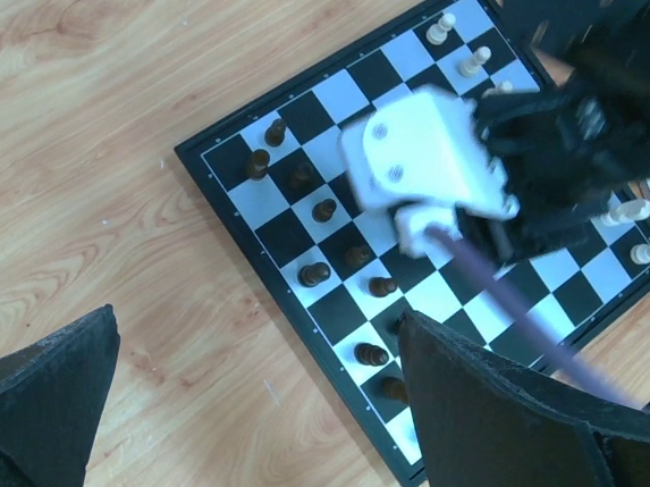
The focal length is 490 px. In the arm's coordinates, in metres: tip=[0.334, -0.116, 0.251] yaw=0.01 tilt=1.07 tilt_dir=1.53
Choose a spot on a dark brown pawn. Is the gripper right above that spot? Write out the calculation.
Dark brown pawn: pixel (369, 353)
Spot straight below the gripper: (228, 337)
Gap right in the picture: about 0.104 m
Gap up in the picture: about -0.012 m
Picture right, in the arm's axes = (cos(yaw), sin(yaw)) = (cos(0.01), sin(0.01)) = (1.000, 0.010)
Picture up, in the arm's axes = (-sin(yaw), cos(yaw)) = (-0.010, 1.000)
Move = gap right * picture right + gap up * picture up = 0.104 * (1.000, 0.010) + (-0.012) * (-0.010, 1.000) = (0.104, -0.011) m
New position = tip + move = (0.334, -0.116) + (0.104, -0.011) = (0.438, -0.127) m
Length of the move = sqrt(0.104^2 + (-0.011)^2) = 0.105 m
Lined up (within 0.02 m)? 0.105 >= 0.02, so no
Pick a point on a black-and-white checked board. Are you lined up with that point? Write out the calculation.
Black-and-white checked board: pixel (583, 284)
Spot straight below the gripper: (228, 337)
Gap right in the picture: about 0.295 m
Gap up in the picture: about 0.046 m
Picture right, in the arm's axes = (cos(yaw), sin(yaw)) = (cos(0.01), sin(0.01)) = (1.000, 0.010)
Picture up, in the arm's axes = (-sin(yaw), cos(yaw)) = (-0.010, 1.000)
Move = gap right * picture right + gap up * picture up = 0.295 * (1.000, 0.010) + 0.046 * (-0.010, 1.000) = (0.295, 0.049) m
New position = tip + move = (0.334, -0.116) + (0.295, 0.049) = (0.629, -0.067) m
Length of the move = sqrt(0.295^2 + 0.049^2) = 0.299 m
Lined up (within 0.02 m)? 0.299 >= 0.02, so no
